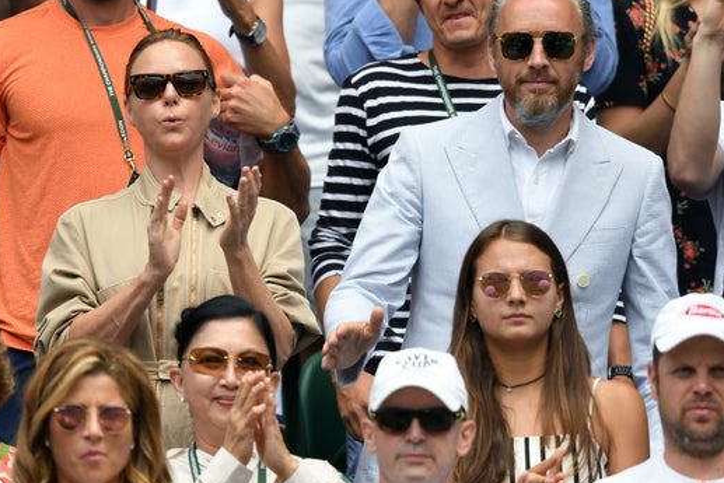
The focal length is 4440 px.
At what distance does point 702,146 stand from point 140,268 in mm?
2324

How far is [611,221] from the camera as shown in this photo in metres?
14.9

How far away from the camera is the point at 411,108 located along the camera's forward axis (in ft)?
53.8

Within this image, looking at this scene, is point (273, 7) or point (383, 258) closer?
point (383, 258)

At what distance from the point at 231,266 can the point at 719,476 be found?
2409mm

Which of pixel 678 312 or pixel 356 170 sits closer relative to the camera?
pixel 678 312

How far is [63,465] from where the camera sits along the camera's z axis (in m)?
12.7

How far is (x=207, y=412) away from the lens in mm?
14276

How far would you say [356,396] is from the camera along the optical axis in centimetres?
1497

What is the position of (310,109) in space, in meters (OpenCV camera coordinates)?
(-0.23, -0.57, 19.36)

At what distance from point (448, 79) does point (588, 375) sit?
2626mm

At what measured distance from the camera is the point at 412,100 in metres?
16.4

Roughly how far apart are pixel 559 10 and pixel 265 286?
1.40m

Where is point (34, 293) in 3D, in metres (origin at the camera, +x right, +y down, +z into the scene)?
(-1.20, 0.19, 16.27)

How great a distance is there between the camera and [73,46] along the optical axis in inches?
661

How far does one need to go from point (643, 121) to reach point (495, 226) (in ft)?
10.7

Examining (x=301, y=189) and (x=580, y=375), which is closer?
(x=580, y=375)

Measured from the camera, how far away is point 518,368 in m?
14.2

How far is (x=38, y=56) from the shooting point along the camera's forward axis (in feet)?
54.5

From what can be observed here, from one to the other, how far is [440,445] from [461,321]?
60.3 inches

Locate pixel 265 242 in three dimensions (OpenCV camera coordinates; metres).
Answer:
(-0.34, 0.00, 15.53)
